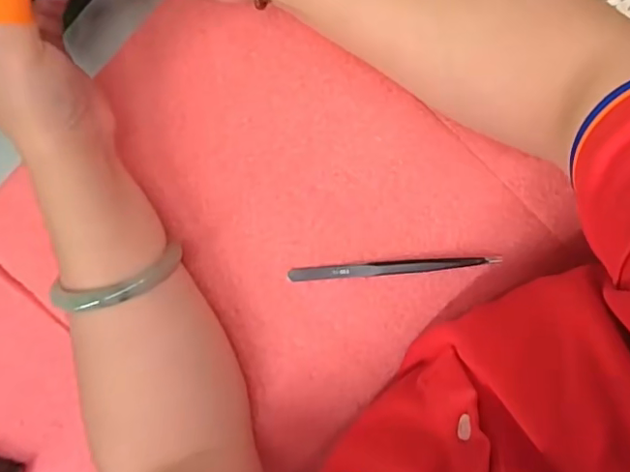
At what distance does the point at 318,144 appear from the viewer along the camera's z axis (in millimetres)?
346

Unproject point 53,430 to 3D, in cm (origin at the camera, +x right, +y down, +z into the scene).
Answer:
(-17.1, 13.1, 41.8)

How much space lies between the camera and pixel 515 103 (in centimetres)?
26.2

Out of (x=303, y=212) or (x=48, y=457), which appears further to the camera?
(x=48, y=457)

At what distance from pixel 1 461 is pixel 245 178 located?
25.3 cm

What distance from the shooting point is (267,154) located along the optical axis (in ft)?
1.161

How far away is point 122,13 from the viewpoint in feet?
1.185

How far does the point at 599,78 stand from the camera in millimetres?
237

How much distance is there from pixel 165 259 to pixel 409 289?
0.150 metres

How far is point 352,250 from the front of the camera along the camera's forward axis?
0.356 m

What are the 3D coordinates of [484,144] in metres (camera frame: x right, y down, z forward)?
(0.106, -0.057, 0.323)

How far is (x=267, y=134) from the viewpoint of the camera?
0.351 meters

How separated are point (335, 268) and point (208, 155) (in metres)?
0.108

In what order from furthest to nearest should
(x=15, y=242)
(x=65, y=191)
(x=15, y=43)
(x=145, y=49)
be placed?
(x=15, y=242), (x=145, y=49), (x=65, y=191), (x=15, y=43)

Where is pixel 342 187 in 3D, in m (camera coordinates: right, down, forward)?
(0.019, -0.031, 0.349)

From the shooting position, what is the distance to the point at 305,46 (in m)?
0.332

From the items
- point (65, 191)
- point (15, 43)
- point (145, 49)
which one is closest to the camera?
point (15, 43)

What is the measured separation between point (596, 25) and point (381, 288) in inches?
7.90

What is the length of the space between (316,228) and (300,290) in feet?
0.140

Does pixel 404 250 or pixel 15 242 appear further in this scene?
pixel 15 242

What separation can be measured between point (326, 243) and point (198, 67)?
135mm

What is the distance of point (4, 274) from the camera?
40.4 centimetres
